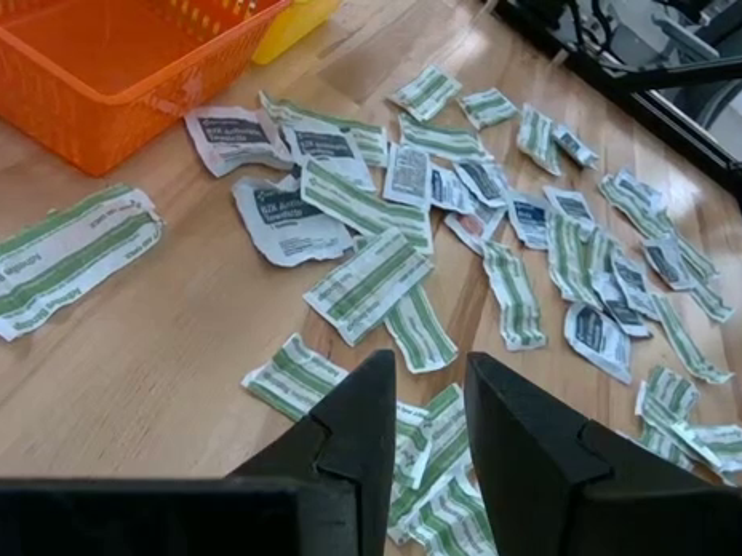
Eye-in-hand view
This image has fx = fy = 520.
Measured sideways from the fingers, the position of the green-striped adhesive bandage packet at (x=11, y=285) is 149 mm to the left.
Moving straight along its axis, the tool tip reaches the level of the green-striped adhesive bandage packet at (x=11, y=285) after 84 mm.
